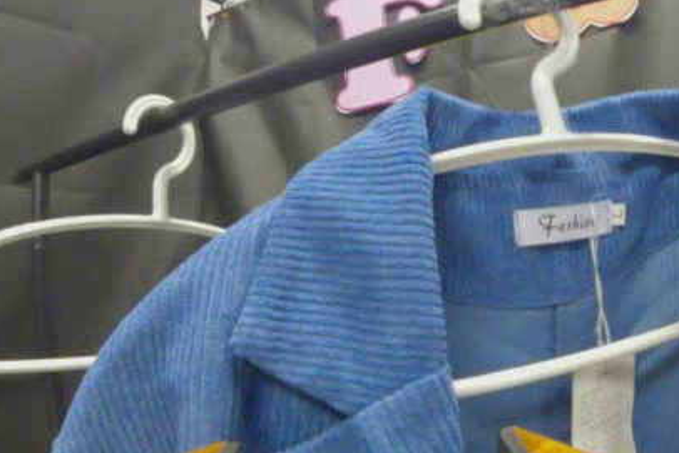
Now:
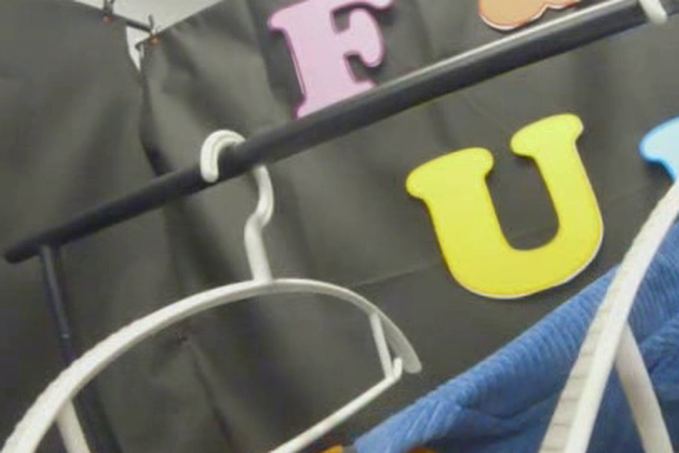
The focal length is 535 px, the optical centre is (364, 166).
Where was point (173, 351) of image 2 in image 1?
hidden
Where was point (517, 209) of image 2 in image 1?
hidden
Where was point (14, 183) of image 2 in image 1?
[67, 126]
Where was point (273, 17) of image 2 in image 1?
[331, 5]
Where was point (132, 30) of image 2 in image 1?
[207, 2]
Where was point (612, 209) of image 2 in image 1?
hidden
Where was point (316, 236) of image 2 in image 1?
hidden
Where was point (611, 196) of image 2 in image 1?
hidden
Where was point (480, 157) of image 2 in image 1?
hidden
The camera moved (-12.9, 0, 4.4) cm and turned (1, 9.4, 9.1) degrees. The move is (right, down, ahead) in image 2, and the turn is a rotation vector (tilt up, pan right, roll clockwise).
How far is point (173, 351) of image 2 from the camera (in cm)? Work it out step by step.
Same point in image 1: hidden, so can't triangulate
Depth by eye ≈ 89.0 cm
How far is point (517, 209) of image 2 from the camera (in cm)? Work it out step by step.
Same point in image 1: hidden, so can't triangulate
Depth by eye ≈ 86.6 cm
